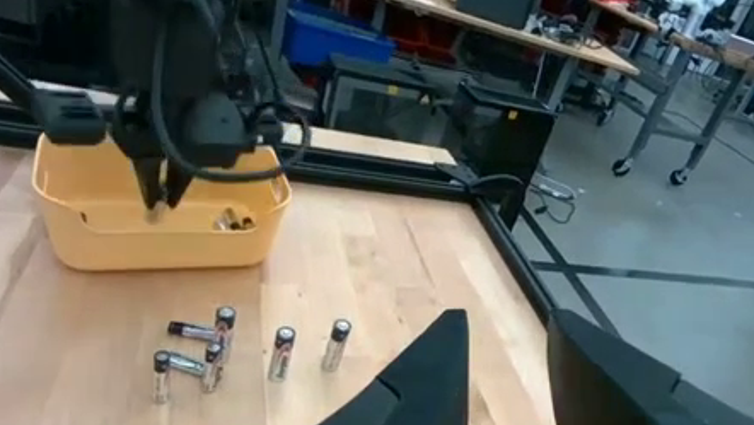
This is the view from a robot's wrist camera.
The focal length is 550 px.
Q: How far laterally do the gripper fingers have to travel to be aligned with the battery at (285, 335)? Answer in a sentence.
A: Measured sideways from the fingers, the position of the battery at (285, 335) is 13.9 centimetres left.
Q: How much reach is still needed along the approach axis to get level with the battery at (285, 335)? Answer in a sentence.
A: The remaining forward travel before the fingers are even with the battery at (285, 335) is 26.2 centimetres.
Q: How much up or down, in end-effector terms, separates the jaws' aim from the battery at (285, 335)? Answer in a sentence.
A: Aligning the fingers with the battery at (285, 335), as seen in the wrist camera, takes a vertical move of 15.8 centimetres down.
